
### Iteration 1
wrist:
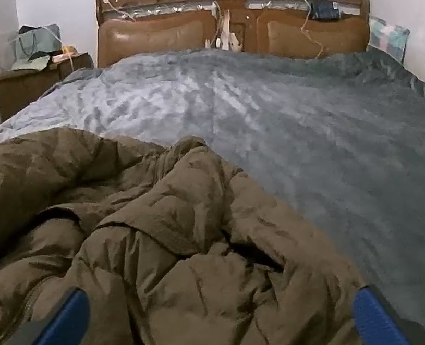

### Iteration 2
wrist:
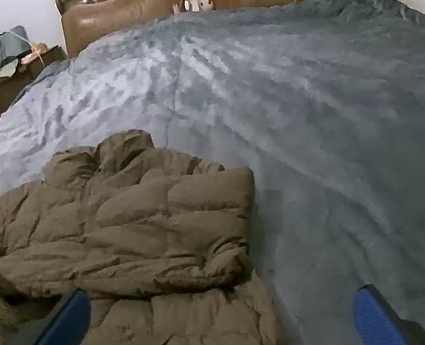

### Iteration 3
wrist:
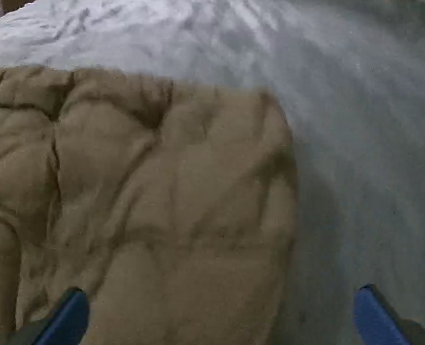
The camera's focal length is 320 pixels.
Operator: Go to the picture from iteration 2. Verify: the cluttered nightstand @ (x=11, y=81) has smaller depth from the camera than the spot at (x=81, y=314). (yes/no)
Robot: No
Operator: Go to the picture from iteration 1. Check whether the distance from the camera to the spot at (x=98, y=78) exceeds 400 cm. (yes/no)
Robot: No
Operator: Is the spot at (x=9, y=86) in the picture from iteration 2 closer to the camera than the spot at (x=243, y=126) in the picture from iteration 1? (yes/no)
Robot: No
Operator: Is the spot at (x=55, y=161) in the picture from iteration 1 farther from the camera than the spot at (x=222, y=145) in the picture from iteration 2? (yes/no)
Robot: No
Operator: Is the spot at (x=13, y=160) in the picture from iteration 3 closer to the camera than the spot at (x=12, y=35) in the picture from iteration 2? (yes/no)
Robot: Yes
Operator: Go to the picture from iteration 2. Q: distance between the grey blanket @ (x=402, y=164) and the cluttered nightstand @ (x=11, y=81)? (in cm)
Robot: 197 cm
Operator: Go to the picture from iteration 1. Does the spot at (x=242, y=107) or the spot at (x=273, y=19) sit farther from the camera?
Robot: The spot at (x=273, y=19)
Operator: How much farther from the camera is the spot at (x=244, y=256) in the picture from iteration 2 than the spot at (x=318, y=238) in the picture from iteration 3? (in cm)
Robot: 6 cm
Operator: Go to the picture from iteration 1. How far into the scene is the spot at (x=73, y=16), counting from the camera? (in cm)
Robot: 195 cm
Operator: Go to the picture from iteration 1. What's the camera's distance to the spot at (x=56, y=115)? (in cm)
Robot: 108 cm
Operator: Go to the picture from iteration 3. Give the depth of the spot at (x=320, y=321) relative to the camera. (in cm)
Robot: 22 cm
